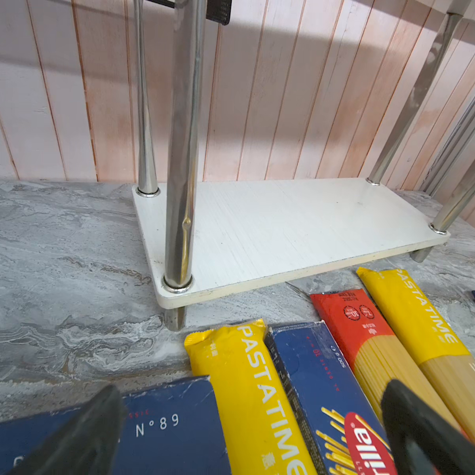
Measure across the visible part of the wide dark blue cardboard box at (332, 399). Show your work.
True size ~ 6.7 cm
Opposite edges: (295, 415), (361, 388)
Size in the image = sqrt((361 - 295)**2 + (415 - 388)**2) = 71 px
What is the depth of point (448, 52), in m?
0.60
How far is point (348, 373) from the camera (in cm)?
25.7
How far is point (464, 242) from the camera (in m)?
0.61
